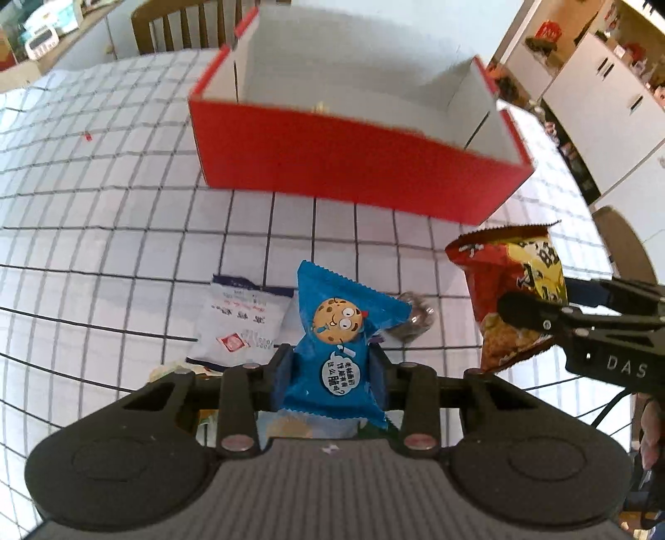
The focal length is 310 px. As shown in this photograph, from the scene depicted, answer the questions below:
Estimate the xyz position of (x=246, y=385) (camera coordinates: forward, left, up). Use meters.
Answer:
(0.087, 0.025, -0.033)

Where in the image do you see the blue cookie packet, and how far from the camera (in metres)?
[339, 347], 0.139 metres

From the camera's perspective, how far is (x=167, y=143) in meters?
0.285

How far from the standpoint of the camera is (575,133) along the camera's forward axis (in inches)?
61.10

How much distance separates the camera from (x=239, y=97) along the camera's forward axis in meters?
0.291

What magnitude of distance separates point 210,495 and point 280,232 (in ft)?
0.782

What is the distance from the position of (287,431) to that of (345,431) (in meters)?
0.044

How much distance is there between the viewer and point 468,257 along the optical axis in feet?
0.572

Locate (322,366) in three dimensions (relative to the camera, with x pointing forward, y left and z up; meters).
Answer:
(0.137, 0.003, -0.041)

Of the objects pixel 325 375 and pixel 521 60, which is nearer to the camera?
pixel 325 375

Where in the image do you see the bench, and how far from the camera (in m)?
(124, 232), 0.241 m

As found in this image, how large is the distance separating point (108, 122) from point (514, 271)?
0.454 metres

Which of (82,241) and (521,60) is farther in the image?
(521,60)

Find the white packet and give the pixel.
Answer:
(241, 315)

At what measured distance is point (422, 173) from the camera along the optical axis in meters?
0.233

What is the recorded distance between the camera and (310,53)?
0.316m

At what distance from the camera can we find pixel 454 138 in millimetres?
352

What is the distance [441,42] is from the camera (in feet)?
0.934

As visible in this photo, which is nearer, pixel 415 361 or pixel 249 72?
pixel 415 361

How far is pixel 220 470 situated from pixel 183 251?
0.750 ft
